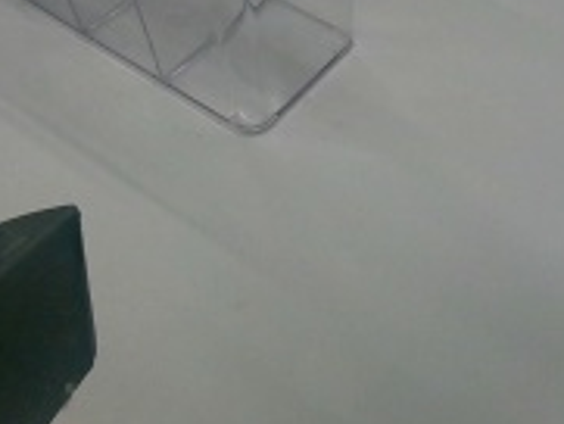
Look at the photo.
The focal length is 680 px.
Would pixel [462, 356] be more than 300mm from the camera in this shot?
no
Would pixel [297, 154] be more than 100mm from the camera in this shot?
yes
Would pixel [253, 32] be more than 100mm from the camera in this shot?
yes
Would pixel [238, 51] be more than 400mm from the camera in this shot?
no
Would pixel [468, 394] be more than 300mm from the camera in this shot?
no
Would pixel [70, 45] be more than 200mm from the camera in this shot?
yes
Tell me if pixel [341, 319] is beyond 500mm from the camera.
no
